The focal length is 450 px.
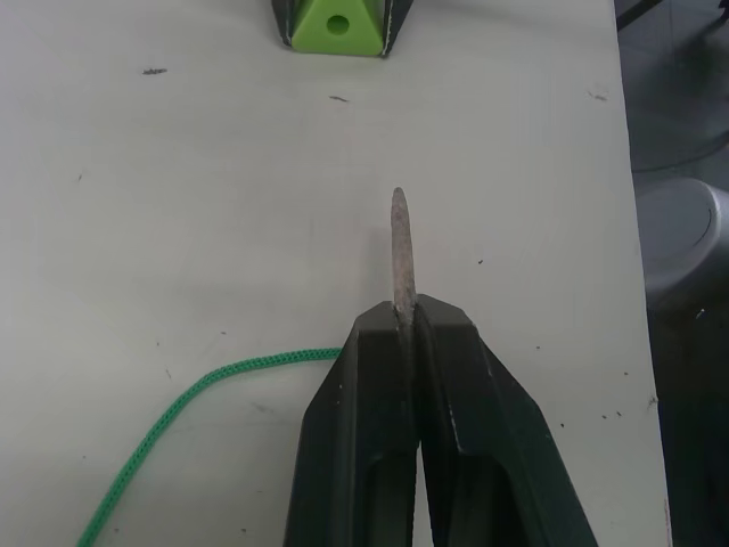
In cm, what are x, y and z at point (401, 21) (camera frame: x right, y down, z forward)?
(1.3, -8.8, 15.6)

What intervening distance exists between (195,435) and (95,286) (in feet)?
0.156

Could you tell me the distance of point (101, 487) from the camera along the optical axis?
3.72 inches

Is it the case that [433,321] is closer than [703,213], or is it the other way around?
[433,321]

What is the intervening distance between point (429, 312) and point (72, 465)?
8.4 centimetres

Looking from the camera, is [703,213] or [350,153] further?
[703,213]

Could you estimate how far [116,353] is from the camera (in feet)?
0.353

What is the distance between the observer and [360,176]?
0.137 m

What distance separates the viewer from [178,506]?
94mm

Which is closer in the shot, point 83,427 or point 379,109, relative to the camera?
point 83,427

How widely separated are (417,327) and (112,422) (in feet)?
0.240

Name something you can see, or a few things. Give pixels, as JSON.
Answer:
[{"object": "lace", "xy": [172, 413]}]

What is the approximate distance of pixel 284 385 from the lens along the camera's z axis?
0.107m

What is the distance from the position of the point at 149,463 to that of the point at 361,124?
0.373ft

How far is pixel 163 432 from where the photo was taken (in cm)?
10.0

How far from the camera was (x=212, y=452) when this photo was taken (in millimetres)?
99

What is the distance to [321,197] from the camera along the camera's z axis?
0.434ft

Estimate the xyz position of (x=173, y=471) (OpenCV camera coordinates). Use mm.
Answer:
(-42, 44, 97)
